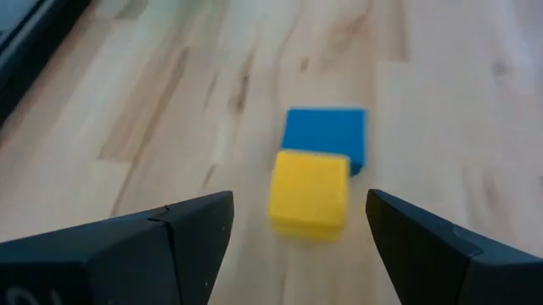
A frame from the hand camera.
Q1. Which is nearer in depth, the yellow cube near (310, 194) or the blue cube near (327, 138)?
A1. The yellow cube, it seems.

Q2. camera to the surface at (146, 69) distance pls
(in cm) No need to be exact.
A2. It's about 19 cm away.

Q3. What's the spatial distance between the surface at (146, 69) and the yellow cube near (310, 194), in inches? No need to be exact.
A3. Roughly 6 in in a straight line.

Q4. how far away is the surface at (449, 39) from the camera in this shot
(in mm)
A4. It's roughly 176 mm from the lens.

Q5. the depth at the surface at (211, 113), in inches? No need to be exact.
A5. That's 6 in.

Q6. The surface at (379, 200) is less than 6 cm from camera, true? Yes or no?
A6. No

